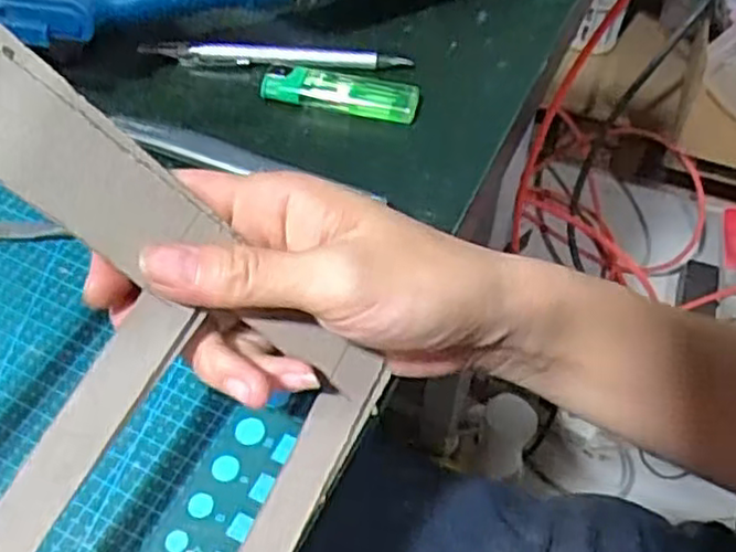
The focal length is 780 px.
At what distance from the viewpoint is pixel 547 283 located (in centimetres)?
27.8

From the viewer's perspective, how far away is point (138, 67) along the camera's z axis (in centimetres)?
40.5

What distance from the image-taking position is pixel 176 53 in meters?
0.41

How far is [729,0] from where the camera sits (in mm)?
1041

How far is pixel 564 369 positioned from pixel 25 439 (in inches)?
7.81

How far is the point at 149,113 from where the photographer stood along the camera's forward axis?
14.93 inches

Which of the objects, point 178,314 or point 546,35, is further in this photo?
point 546,35

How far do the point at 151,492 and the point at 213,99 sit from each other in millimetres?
208

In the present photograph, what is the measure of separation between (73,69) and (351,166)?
155 mm

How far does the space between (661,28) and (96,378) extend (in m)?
1.30

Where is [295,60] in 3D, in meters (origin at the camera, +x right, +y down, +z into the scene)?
(-0.038, -0.113, 0.406)

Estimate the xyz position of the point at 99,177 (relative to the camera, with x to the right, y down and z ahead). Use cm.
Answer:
(-8.1, -3.0, 23.6)

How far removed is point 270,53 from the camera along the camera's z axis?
409mm

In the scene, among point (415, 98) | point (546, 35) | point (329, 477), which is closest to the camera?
point (329, 477)

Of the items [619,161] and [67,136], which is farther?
[619,161]

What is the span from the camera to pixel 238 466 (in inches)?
10.75

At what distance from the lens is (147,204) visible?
242mm

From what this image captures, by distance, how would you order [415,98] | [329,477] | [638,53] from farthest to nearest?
[638,53]
[415,98]
[329,477]

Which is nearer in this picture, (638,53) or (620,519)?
(620,519)

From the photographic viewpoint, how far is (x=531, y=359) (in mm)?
289

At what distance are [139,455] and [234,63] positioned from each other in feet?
0.73

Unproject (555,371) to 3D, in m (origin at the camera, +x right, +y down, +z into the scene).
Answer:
(0.071, 0.036, 0.295)

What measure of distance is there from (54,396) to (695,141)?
41.22 inches
